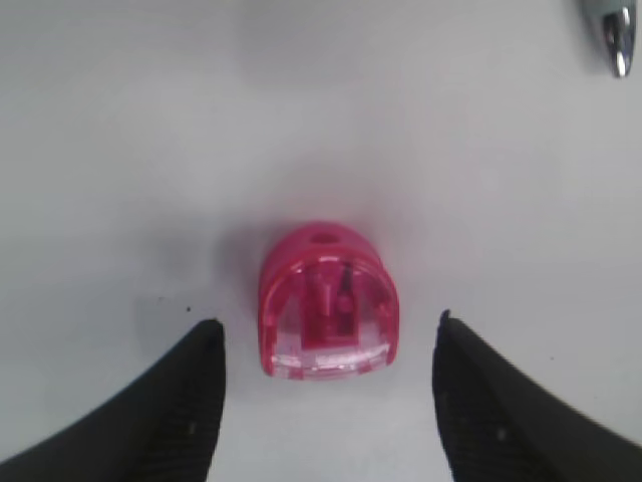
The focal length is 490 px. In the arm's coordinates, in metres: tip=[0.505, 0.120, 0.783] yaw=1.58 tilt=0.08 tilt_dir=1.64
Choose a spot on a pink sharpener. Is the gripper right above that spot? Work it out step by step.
Pink sharpener: pixel (327, 301)
Where the gripper would land: (330, 344)
Offset right in the image ≈ -0.001 m
Offset up in the image ≈ 0.012 m
Image right, in the arm's axes = (cos(yaw), sin(yaw)) = (cos(1.58), sin(1.58)) = (-0.009, 1.000)
Image up, in the arm's axes = (-sin(yaw), cos(yaw)) = (-1.000, -0.009)
Move = offset right · image right + offset up · image up = -0.001 · (-0.009, 1.000) + 0.012 · (-1.000, -0.009) = (-0.012, -0.001) m
New position = tip + move = (0.505, 0.120) + (-0.012, -0.001) = (0.493, 0.119) m
Distance to move = √((-0.012)² + (-0.001)²) = 0.012 m
Lined up (within 0.02 m)? 0.012 < 0.02, so yes
